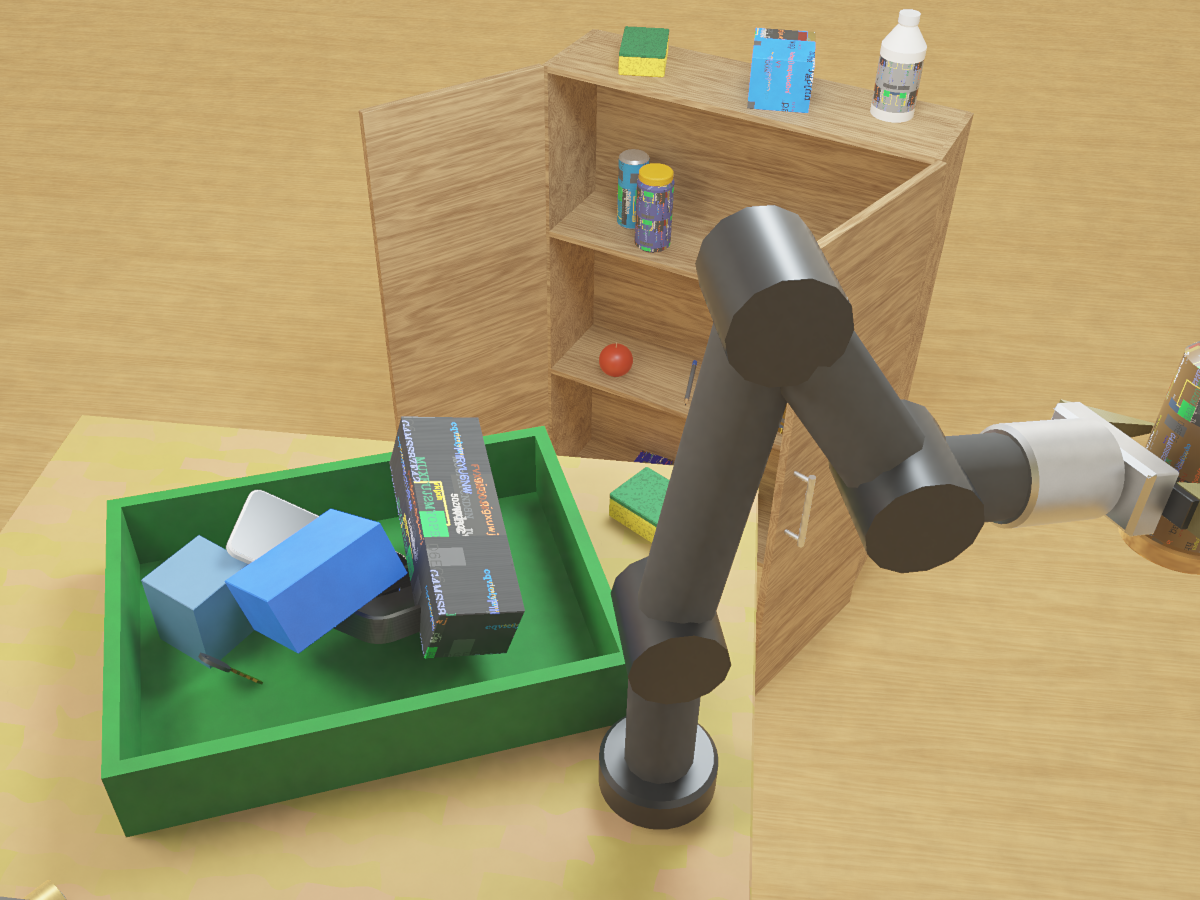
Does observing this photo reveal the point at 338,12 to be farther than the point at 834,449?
Yes

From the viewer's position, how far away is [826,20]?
4.60 meters

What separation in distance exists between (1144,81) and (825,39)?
1.11 meters

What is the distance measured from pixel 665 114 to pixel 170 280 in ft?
5.29

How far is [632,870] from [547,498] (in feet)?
1.23

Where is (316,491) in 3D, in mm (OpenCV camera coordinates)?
(-262, 38, 1123)

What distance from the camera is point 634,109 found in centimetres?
214.5

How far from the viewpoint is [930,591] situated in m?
2.36

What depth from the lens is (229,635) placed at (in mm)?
1032

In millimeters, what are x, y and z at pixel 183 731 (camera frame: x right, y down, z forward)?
(-335, 226, 978)

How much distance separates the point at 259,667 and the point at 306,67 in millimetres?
3570

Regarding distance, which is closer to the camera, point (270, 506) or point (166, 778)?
point (166, 778)

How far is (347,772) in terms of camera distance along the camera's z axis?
0.93 meters

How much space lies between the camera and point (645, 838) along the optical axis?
0.92m

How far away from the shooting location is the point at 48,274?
10.385 ft

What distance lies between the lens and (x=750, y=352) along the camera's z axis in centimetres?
64.5

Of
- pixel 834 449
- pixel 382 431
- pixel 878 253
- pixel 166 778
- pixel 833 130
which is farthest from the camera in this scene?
pixel 382 431
